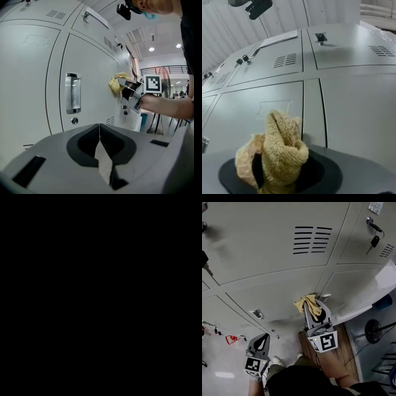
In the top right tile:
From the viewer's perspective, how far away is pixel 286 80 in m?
0.195

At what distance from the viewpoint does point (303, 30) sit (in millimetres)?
439

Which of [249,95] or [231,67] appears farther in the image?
[231,67]

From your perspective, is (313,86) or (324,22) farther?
(324,22)

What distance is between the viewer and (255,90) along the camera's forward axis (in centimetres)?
19.7

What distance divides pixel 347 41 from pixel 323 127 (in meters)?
0.306

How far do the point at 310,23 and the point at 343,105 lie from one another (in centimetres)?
165.0

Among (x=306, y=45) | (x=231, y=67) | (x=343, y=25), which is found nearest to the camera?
(x=306, y=45)

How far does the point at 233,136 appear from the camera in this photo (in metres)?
0.130

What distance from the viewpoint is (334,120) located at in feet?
0.401

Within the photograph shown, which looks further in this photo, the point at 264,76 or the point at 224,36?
the point at 224,36

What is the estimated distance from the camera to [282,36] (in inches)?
17.30

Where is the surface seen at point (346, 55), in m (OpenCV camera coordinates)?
(0.125, -0.105, 0.213)

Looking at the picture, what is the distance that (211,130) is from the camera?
5.69 inches

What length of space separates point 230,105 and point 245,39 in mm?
1869

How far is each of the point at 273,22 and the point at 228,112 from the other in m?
1.681

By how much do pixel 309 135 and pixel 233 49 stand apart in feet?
7.454

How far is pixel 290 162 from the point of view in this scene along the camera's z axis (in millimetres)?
64

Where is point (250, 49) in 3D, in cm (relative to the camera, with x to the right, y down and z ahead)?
(-28.5, -29.1, 45.1)

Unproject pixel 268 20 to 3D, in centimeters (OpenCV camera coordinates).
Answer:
(-45.6, -129.4, 117.1)

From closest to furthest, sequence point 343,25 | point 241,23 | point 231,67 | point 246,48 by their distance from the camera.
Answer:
1. point 231,67
2. point 343,25
3. point 246,48
4. point 241,23

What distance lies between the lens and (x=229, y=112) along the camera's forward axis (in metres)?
0.170

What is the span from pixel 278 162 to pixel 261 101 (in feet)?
0.432
